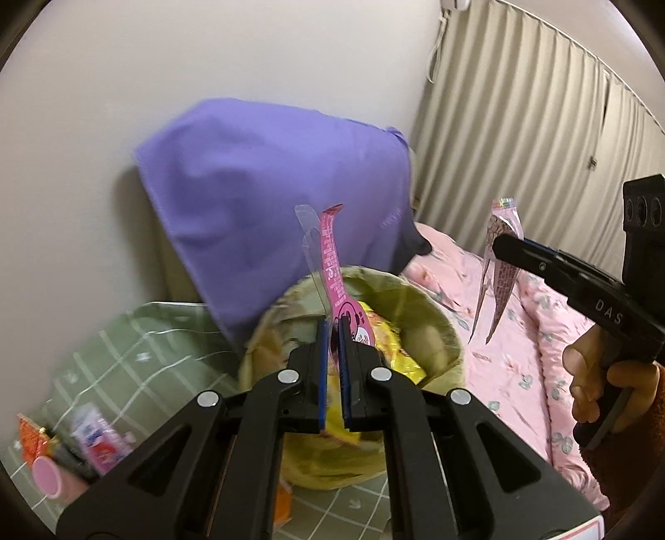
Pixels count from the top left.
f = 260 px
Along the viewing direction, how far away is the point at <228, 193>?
The camera is 0.25 m from the point at <228, 193>.
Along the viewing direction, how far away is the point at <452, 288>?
The camera is 0.99 m from the point at <452, 288>.
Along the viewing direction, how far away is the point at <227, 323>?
The camera is 0.28 m from the point at <227, 323>.
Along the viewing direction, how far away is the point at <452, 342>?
The camera is 0.26 m from the point at <452, 342>.
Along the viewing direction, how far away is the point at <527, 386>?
The camera is 0.64 m from the point at <527, 386>.
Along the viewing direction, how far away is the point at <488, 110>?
The camera is 1.34 m from the point at <488, 110>.
